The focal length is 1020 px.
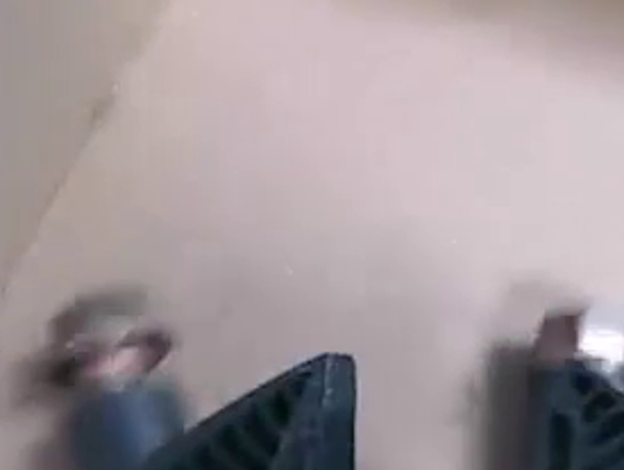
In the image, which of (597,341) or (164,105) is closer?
(597,341)

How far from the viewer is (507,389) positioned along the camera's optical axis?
0.545 ft

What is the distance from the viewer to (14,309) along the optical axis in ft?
0.590

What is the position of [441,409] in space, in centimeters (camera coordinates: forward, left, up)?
(16.6, -2.1, -2.9)

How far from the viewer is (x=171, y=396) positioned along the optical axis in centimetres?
16.4

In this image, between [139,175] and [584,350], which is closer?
[584,350]

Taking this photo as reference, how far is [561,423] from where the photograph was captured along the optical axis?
12.0cm

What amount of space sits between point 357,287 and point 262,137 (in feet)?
0.114

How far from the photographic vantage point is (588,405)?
12.1cm

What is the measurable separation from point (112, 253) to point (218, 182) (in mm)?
22

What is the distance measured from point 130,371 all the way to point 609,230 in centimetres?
8.5

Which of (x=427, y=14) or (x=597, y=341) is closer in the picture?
(x=597, y=341)

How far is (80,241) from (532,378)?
0.082m

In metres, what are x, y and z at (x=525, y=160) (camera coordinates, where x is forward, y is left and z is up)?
(0.184, -0.039, 0.014)

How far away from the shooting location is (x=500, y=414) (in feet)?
0.540

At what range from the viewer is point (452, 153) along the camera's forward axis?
186 mm

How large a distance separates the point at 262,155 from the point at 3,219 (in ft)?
0.148

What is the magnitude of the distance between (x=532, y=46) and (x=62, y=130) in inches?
3.46

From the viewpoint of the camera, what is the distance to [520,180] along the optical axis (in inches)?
7.18

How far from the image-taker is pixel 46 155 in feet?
0.599

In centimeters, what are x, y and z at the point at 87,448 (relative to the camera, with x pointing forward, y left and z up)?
(16.0, 3.4, -3.2)
